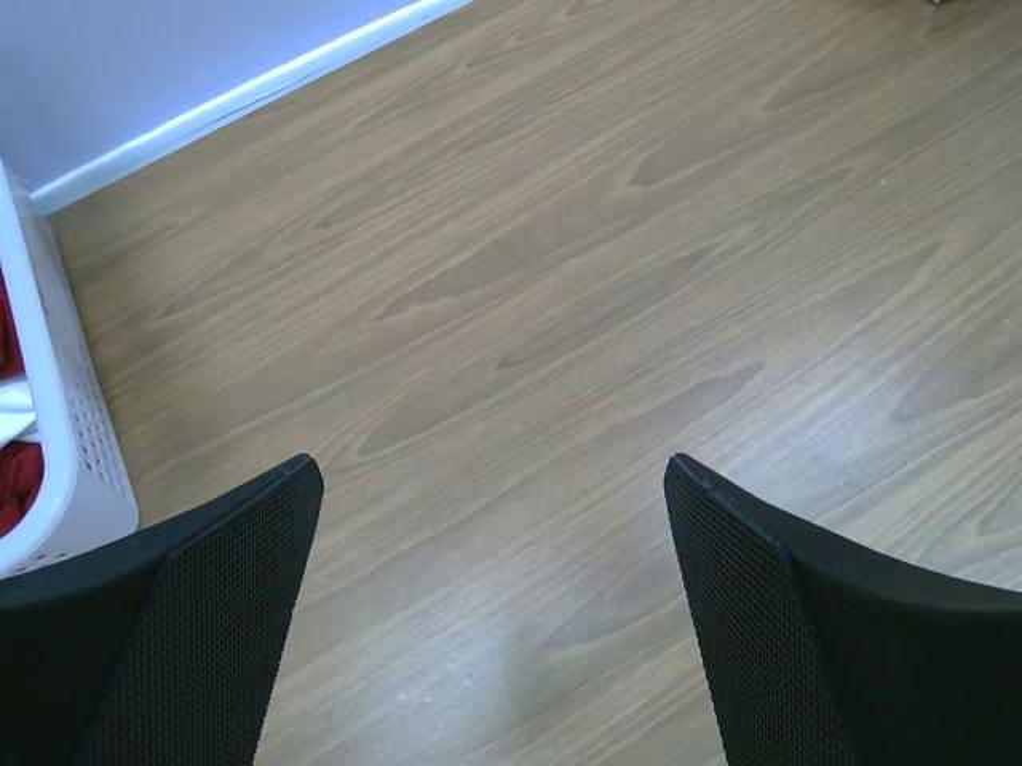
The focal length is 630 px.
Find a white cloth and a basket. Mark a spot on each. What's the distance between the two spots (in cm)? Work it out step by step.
White cloth: pixel (16, 398), depth ≈ 34.5 cm
Basket: pixel (83, 509), depth ≈ 28.7 cm
Gap in the image plane ≈ 9.4 cm
Depth gap = 34.5 - 28.7 = 5.8 cm
Distance = sqrt(gap in the image plane^2 + depth gap^2) = sqrt(9.4^2 + 5.8^2) = 11.0 cm
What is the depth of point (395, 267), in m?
0.41
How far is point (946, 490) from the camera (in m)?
0.32
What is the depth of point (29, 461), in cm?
35.3
